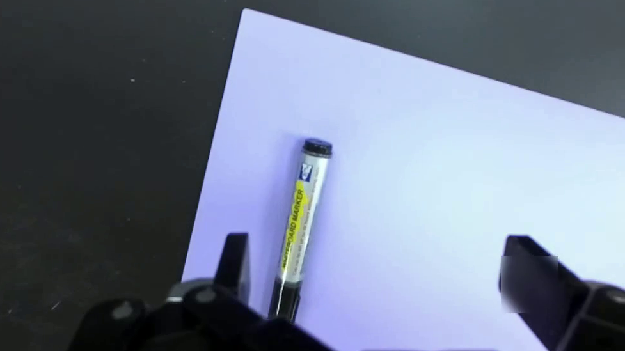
Is the point at x=523, y=256 or is the purple mat seen at x=448, y=177 the farther one from the camera?
=> the purple mat seen at x=448, y=177
How far from the camera would you say the marker seen at x=300, y=224 is? Roughly is fine. Don't use digits.
=> twenty-eight centimetres
From this vantage point, how far off is the point at x=329, y=313? Roughly is fine. Don't use digits.
=> thirty-two centimetres
